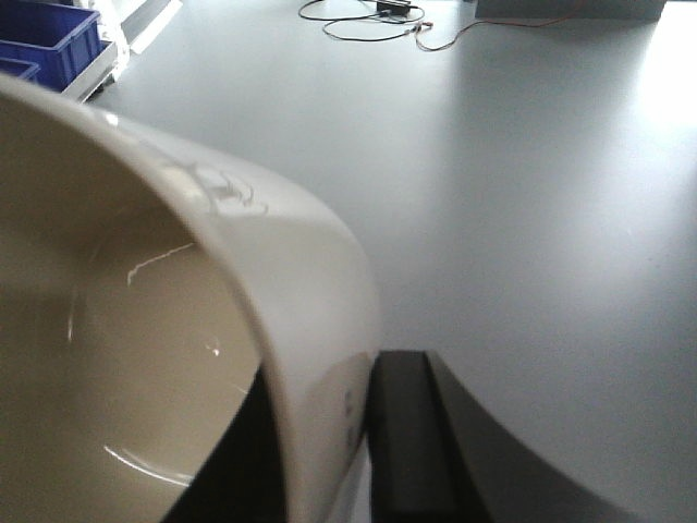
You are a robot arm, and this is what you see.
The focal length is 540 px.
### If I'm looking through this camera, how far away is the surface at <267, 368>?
7.6 cm

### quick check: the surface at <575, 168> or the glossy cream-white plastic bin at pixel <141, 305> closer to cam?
the glossy cream-white plastic bin at pixel <141, 305>

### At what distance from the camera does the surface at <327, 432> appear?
8.5 cm

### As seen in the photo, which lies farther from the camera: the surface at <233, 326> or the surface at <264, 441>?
the surface at <233, 326>

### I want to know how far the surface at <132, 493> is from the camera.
15.0 cm

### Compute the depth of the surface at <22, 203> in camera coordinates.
13.3 cm

